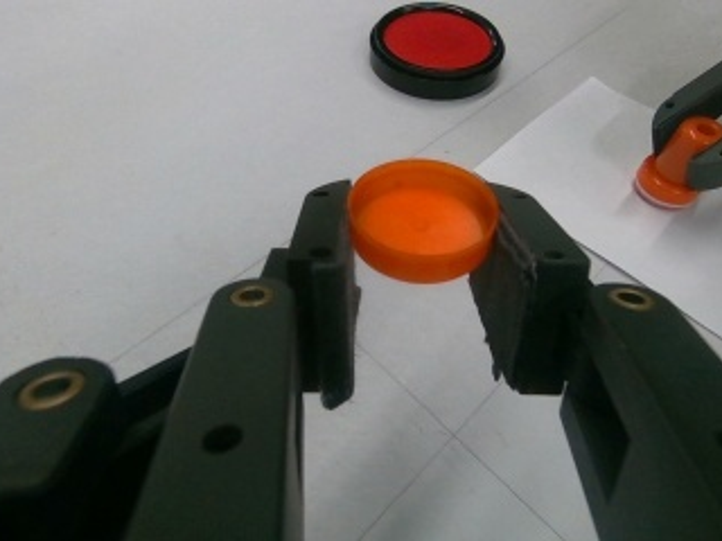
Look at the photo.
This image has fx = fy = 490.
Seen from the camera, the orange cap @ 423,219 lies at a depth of 0.103 meters.
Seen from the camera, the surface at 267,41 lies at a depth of 0.267 meters.
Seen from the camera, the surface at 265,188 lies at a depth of 0.206 meters.
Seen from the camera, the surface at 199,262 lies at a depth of 0.184 meters.
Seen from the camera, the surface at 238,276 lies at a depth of 0.181 meters.
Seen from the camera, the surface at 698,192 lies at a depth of 0.197 meters.
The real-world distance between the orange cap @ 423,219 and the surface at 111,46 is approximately 0.240 meters.
